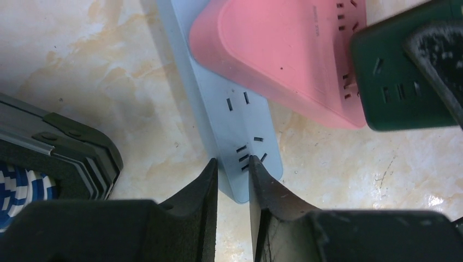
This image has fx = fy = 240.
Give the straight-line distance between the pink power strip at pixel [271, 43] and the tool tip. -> Distance is 7.3 cm.
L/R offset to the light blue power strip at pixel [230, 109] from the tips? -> Around 0.3 cm left.
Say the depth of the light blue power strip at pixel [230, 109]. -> Its depth is about 13.9 cm.
